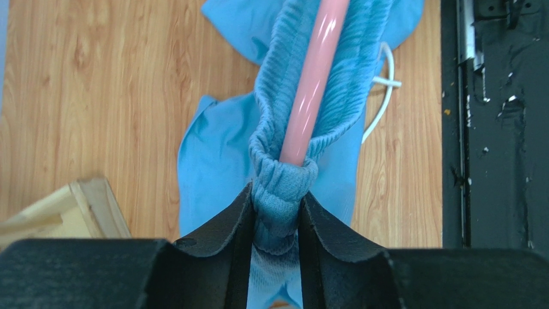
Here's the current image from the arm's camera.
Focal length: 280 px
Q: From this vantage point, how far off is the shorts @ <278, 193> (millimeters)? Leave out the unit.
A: 120
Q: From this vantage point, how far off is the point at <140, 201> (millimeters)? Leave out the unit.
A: 426
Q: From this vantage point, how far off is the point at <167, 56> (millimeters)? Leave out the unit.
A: 431
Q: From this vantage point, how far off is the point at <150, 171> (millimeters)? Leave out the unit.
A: 426
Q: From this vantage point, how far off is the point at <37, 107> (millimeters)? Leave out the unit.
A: 468
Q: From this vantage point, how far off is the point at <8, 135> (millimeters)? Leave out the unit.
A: 474
